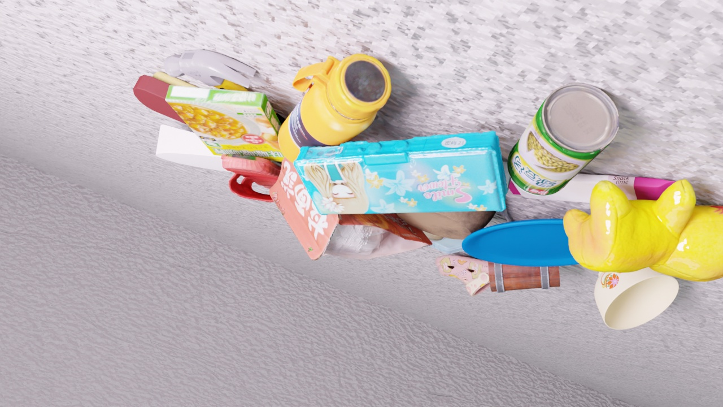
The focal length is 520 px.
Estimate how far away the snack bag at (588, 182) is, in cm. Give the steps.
Edges: (508, 187), (667, 187)
Actual size parallel to the image plane ≈ 18.9 cm
Size in pixels = 667 - 508 = 159 px
Distance from the camera = focal length * actual size / size in pixels = 520 * 18.9 / 159 = 61.8 cm
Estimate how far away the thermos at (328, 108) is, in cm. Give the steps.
Edges: (279, 130), (392, 88)
Actual size parallel to the image plane ≈ 14.2 cm
Size in pixels = sqrt((392 - 279)^2 + (130 - 88)^2) = 121 px
Distance from the camera = focal length * actual size / size in pixels = 520 * 14.2 / 121 = 61.0 cm
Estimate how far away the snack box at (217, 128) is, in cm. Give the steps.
Edges: (169, 105), (277, 115)
Actual size parallel to the image plane ≈ 15.3 cm
Size in pixels = sqrt((277 - 169)^2 + (115 - 105)^2) = 108 px
Distance from the camera = focal length * actual size / size in pixels = 520 * 15.3 / 108 = 73.7 cm
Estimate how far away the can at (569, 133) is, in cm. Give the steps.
Edges: (512, 190), (608, 95)
Actual size parallel to the image plane ≈ 12.9 cm
Size in pixels = sqrt((608 - 512)^2 + (190 - 95)^2) = 135 px
Distance from the camera = focal length * actual size / size in pixels = 520 * 12.9 / 135 = 49.7 cm
